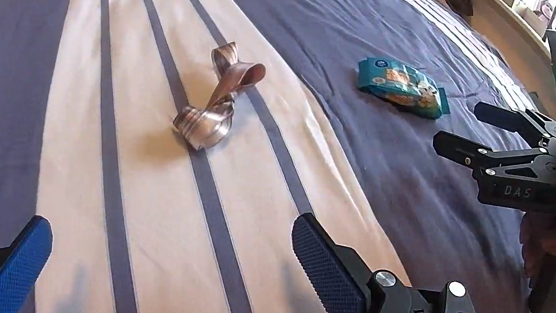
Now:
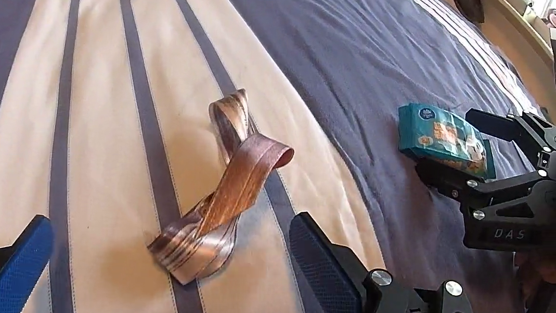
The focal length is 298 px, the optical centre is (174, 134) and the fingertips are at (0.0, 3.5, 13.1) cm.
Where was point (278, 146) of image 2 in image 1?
[253, 64]
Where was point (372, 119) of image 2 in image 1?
[336, 69]
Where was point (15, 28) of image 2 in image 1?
[57, 13]
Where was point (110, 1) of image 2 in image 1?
out of view
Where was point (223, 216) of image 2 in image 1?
[219, 103]
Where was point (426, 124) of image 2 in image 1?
[380, 70]
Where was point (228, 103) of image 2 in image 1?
[223, 48]
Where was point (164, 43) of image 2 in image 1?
[178, 22]
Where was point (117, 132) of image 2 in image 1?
[148, 72]
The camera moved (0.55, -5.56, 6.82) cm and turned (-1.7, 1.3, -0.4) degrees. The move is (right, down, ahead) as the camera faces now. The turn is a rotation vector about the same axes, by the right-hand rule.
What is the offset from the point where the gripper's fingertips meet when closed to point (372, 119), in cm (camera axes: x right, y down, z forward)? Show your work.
In image 1: (336, 69)
Lens distortion: too large to triangulate
Estimated depth ~ 17.3 cm
Right of the camera ~ 13.7 cm
Down from the camera ~ -1.0 cm
Offset = (right, down, depth) - fingertips = (13.7, -1.0, 17.3) - (0.0, 3.5, 13.1) = (13.7, -4.5, 4.2) cm
Between the fingers? no
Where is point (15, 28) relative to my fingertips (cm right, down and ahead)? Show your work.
In image 1: (57, 13)
Lens distortion: too large to triangulate
Estimated depth ~ 24.5 cm
Right of the camera ~ -15.4 cm
Down from the camera ~ -10.3 cm
Offset = (right, down, depth) - fingertips = (-15.4, -10.3, 24.5) - (0.0, 3.5, 13.1) = (-15.4, -13.8, 11.4) cm
Between the fingers? no
